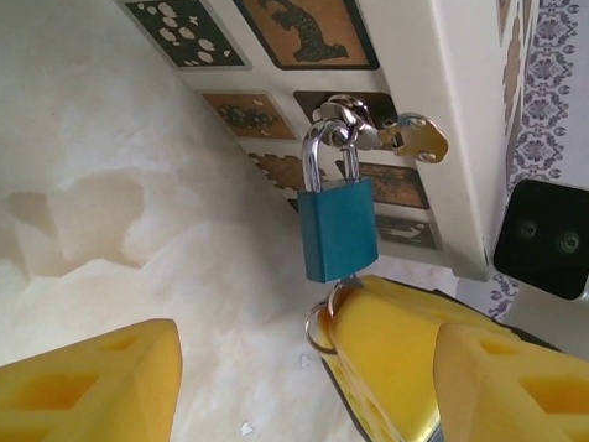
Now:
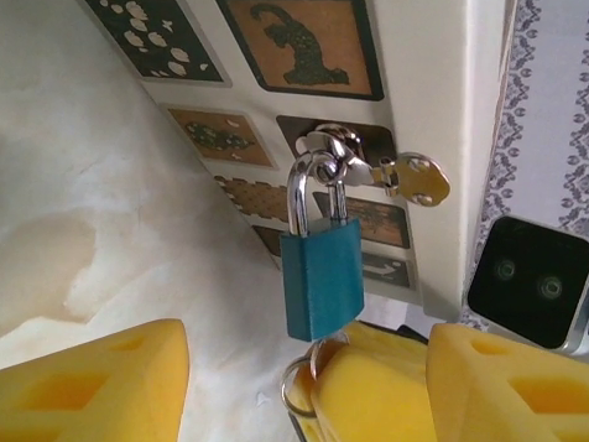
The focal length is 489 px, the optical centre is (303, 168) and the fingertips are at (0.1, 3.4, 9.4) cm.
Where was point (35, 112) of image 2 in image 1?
[89, 83]
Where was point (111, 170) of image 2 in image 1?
[154, 136]
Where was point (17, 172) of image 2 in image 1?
[77, 133]
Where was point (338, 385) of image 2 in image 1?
[353, 321]
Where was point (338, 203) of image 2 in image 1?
[352, 165]
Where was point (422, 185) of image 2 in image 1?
[424, 142]
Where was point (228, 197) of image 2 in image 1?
[263, 173]
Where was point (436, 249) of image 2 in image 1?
[450, 206]
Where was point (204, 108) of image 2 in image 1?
[232, 90]
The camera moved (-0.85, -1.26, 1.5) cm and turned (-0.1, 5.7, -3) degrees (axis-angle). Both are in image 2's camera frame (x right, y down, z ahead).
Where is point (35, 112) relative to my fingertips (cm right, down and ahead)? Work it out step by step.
Match in image 1: (89, 83)
Lens distortion: small
With the camera's turn undone = (89, 83) rotated by (0.1, -5.7, 3) degrees = (33, 65)
Disparity in y = 65 - 112 = -47 px
Pixels from centre = 65 - 168 = -103 px
Depth = (focal length * move down - pixels from centre * move ahead) / disparity = (489 * (-1.26) - (-103) * 1.5) / (-47) = (-616.14 - (-154.5)) / (-47) = -461.64 / (-47) = 9.8 cm
Right of the camera = (x - centre x) * depth / focal length = (35 - 303) * 9.8 / 489 = -5.4 cm
Down from the camera = (y - centre y) * depth / focal length = (112 - 168) * 9.8 / 489 = -1.1 cm
Offset = (right, down, depth) - fingertips = (-5.4, -1.1, 9.8) - (0.1, 3.4, 9.4) = (-5.5, -4.5, 0.4) cm
Would closing now pinch that exact spot? no
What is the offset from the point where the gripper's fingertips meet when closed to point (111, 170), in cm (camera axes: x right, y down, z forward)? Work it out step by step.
Match in image 1: (154, 136)
Lens distortion: small
With the camera's turn undone = (154, 136) rotated by (0.1, -5.7, 3) degrees = (101, 125)
Disparity in y = 125 - 170 = -45 px
Pixels from centre = 125 - 168 = -43 px
Depth = (focal length * move down - pixels from centre * move ahead) / disparity = (489 * (-1.26) - (-43) * 1.5) / (-45) = (-616.14 - (-64.5)) / (-45) = -551.64 / (-45) = 12.3 cm
Right of the camera = (x - centre x) * depth / focal length = (111 - 303) * 12.3 / 489 = -4.8 cm
Down from the camera = (y - centre y) * depth / focal length = (170 - 168) * 12.3 / 489 = 0.1 cm
Offset = (right, down, depth) - fingertips = (-4.8, 0.1, 12.3) - (0.1, 3.4, 9.4) = (-4.9, -3.3, 2.9) cm
Would closing now pinch that exact spot? no
